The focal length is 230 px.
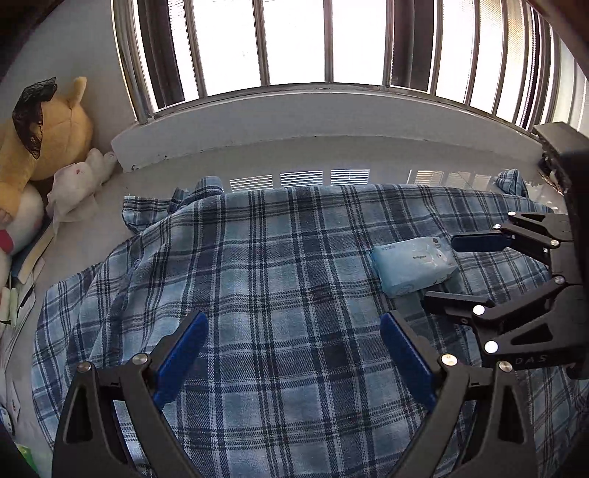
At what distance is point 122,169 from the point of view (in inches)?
14.94

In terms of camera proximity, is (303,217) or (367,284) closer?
(367,284)

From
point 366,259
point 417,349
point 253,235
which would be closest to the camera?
point 417,349

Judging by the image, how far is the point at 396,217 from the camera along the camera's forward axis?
0.229 meters

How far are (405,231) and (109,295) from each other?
1.032ft

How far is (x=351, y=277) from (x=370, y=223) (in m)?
0.070

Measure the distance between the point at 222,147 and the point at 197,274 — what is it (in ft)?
0.923

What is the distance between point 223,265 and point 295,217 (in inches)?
3.46

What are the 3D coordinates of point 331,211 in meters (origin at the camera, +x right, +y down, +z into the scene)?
(0.039, -0.038, 0.234)

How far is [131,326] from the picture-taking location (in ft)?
0.484

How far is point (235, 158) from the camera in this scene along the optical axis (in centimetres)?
34.3

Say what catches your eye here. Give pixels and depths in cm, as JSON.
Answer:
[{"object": "white sill", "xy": [313, 117], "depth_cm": 35.0}]

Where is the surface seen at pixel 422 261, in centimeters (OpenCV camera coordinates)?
(10.7, 1.1, 16.7)

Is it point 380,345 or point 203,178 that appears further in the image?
point 203,178

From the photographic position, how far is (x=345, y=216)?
0.230m

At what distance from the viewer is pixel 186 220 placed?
211mm

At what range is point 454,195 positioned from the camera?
237mm

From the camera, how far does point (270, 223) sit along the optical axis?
0.231 metres
